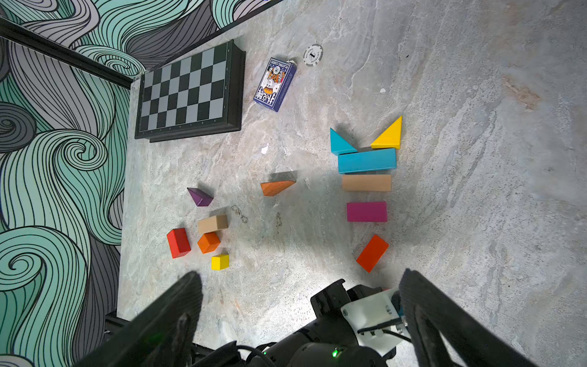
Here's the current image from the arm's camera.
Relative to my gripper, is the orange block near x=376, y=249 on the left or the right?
right

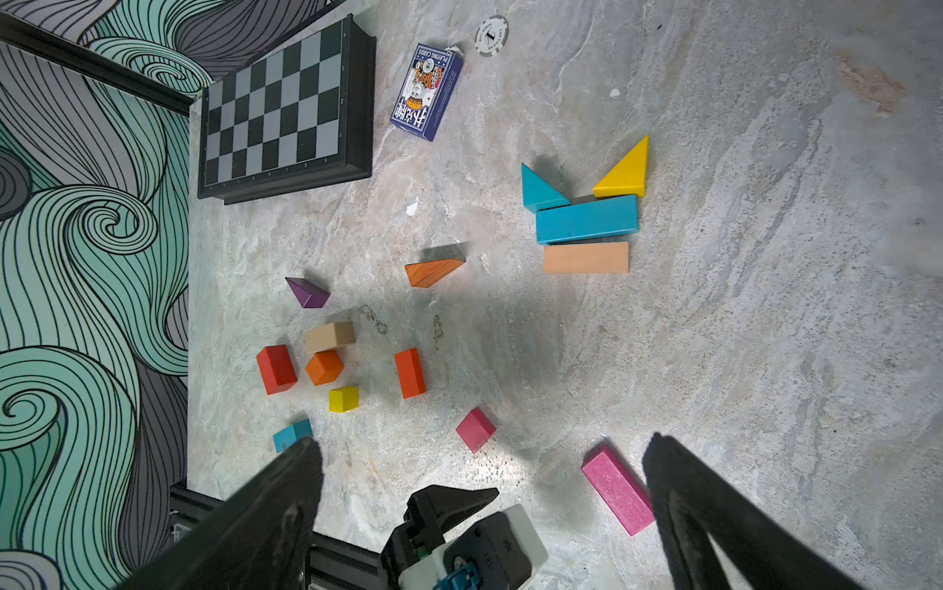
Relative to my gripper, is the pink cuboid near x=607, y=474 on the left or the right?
right

